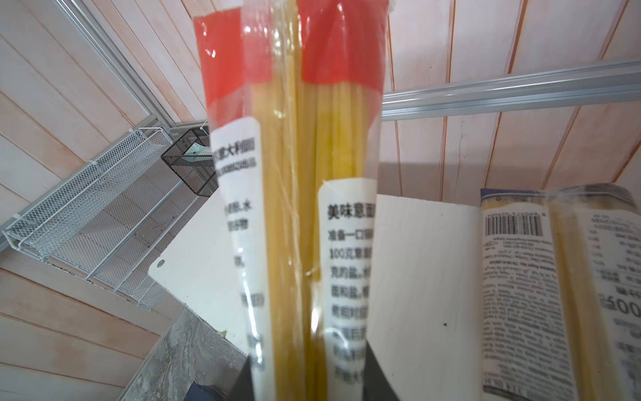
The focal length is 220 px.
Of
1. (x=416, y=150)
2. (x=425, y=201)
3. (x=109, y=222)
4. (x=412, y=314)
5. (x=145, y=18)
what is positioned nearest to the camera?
(x=412, y=314)

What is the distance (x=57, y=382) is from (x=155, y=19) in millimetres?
823

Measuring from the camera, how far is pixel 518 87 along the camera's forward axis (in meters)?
0.257

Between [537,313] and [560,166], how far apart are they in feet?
1.071

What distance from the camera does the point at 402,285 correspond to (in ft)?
0.625

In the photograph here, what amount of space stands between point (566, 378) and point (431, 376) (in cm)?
6.5

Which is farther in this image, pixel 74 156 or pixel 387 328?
pixel 74 156

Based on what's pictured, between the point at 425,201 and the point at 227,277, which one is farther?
the point at 227,277

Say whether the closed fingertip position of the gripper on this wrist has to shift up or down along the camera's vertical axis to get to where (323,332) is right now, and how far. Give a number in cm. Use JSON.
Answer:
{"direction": "up", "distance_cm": 1.9}

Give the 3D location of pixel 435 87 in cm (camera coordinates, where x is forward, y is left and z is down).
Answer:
(30.9, -18.2, -14.2)

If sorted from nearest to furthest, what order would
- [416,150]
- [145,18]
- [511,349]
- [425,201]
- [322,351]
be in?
[322,351] → [511,349] → [425,201] → [416,150] → [145,18]

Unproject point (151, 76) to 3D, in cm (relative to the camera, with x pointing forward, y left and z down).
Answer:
(58.3, 40.0, -29.4)

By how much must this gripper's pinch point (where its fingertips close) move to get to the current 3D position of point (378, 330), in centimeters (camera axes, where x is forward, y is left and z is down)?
(8.1, -5.9, 4.8)

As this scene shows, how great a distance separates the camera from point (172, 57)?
1.681 feet

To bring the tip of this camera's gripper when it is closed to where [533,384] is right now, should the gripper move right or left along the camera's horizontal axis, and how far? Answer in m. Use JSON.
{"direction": "right", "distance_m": 0.117}

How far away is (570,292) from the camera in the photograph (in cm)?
12.9

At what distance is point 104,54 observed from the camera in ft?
1.781

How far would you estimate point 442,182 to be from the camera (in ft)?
1.412

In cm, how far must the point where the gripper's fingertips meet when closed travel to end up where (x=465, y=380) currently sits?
12.8

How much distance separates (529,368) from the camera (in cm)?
11.7

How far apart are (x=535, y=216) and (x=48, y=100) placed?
82.9 centimetres

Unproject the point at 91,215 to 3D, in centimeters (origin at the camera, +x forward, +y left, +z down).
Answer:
(46.9, 44.6, 3.6)

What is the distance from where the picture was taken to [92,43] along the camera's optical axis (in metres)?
0.530

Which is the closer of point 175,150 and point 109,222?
point 175,150

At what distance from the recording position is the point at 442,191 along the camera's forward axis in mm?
443

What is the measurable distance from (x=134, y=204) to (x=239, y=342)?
2.004 feet

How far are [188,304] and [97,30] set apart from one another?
0.651 meters
